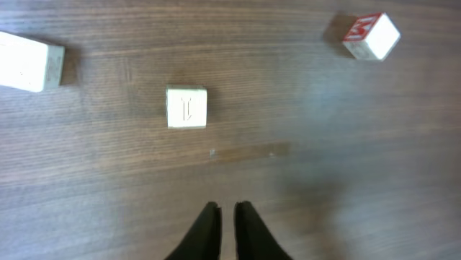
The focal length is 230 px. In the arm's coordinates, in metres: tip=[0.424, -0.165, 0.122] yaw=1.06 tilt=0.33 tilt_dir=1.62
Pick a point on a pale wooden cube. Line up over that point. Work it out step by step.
Pale wooden cube: at (186, 97)
Going straight down, the gripper lands at: (189, 128)
Offset right in the picture ≈ -0.006 m
Offset up in the picture ≈ 0.033 m
Picture right, in the arm's axes = (cos(yaw), sin(yaw)) = (cos(1.06), sin(1.06)) = (0.489, 0.872)
Picture up, in the arm's axes = (-sin(yaw), cos(yaw)) = (-0.872, 0.489)
Move = offset right * picture right + offset up * picture up = -0.006 * (0.489, 0.872) + 0.033 * (-0.872, 0.489) = (-0.032, 0.011) m
Goal = tip + move = (0.424, -0.165) + (-0.032, 0.011) = (0.392, -0.154) m
Length of the move = sqrt((-0.032)^2 + 0.011^2) = 0.034 m
Lined up already (within 0.02 m)? 0.034 >= 0.02, so no
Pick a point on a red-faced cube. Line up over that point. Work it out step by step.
Red-faced cube: at (372, 38)
Going straight down, the gripper lands at: (189, 128)
Offset right in the picture ≈ 0.163 m
Offset up in the picture ≈ 0.082 m
Picture right, in the arm's axes = (cos(yaw), sin(yaw)) = (cos(1.06), sin(1.06)) = (0.489, 0.872)
Picture up, in the arm's axes = (-sin(yaw), cos(yaw)) = (-0.872, 0.489)
Move = offset right * picture right + offset up * picture up = 0.163 * (0.489, 0.872) + 0.082 * (-0.872, 0.489) = (0.008, 0.182) m
Goal = tip + move = (0.424, -0.165) + (0.008, 0.182) = (0.432, 0.017) m
Length of the move = sqrt(0.008^2 + 0.182^2) = 0.182 m
Lined up already (within 0.02 m)? 0.182 >= 0.02, so no
